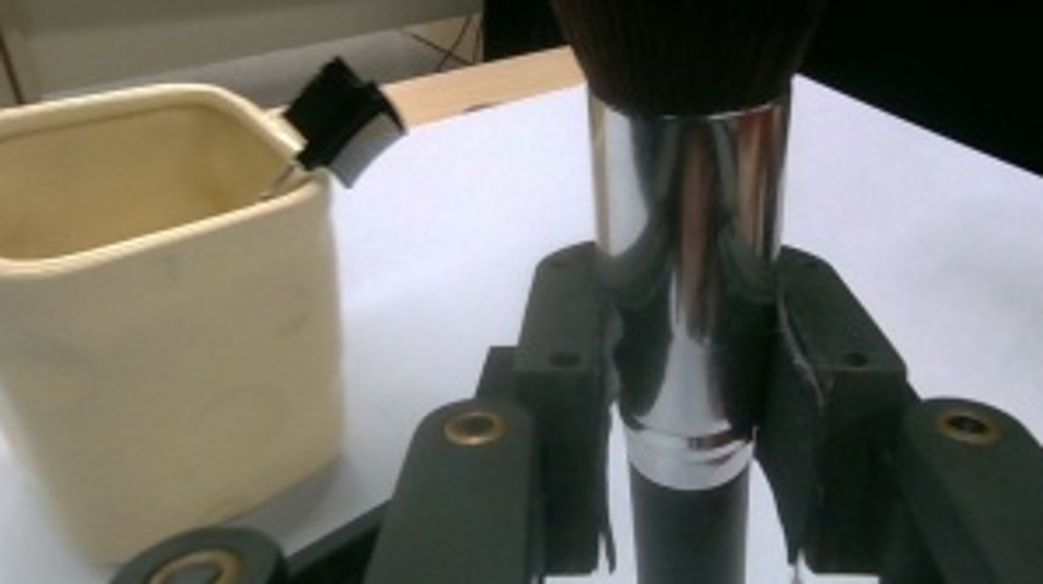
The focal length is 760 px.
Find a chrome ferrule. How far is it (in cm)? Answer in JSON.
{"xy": [691, 169], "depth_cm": 7.3}
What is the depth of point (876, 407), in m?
0.072
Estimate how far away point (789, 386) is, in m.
0.081
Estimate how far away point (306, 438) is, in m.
0.231
